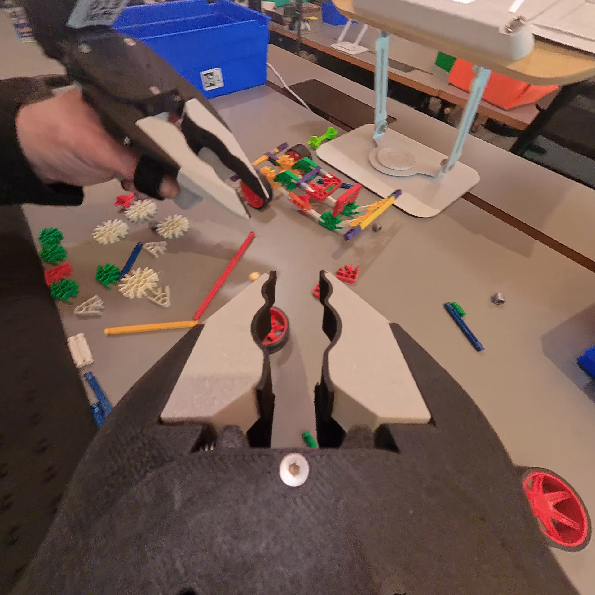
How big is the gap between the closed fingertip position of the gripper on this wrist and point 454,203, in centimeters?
32.6

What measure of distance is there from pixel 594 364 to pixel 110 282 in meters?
0.474

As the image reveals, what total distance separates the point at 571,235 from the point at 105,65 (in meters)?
0.522

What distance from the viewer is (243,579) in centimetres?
3.7

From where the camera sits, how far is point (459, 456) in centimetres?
5.5

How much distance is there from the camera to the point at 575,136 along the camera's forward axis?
0.934 metres

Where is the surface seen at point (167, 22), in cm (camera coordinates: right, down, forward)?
(-27.8, -59.1, 53.6)

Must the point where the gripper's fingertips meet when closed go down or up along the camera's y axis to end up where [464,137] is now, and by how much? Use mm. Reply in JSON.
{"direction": "up", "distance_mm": 192}

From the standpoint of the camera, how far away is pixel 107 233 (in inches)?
12.05

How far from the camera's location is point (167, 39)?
412mm

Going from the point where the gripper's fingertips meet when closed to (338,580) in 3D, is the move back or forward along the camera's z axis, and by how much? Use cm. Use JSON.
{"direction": "back", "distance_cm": 11.5}

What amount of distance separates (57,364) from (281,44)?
2866mm

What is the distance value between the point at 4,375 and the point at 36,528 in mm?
120

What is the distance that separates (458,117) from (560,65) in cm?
262.3

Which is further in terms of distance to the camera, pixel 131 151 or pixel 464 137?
pixel 464 137

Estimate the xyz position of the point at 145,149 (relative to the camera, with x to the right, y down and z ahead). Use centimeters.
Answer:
(-11.1, -10.8, 18.3)

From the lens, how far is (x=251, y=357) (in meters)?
0.079

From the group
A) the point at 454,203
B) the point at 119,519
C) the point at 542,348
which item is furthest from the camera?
the point at 454,203

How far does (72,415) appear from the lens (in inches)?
7.53

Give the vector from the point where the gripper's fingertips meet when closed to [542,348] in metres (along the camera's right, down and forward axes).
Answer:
(0.237, 0.065, 0.090)

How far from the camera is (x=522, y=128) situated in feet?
3.864

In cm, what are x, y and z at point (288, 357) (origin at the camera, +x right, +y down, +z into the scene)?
(-0.9, 5.6, 23.5)

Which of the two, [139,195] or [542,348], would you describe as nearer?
[542,348]

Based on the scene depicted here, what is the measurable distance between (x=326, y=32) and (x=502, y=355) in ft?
8.700

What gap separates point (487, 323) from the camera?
25.6 centimetres

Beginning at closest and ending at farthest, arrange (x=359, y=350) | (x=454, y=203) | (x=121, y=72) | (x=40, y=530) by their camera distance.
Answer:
(x=359, y=350)
(x=40, y=530)
(x=121, y=72)
(x=454, y=203)
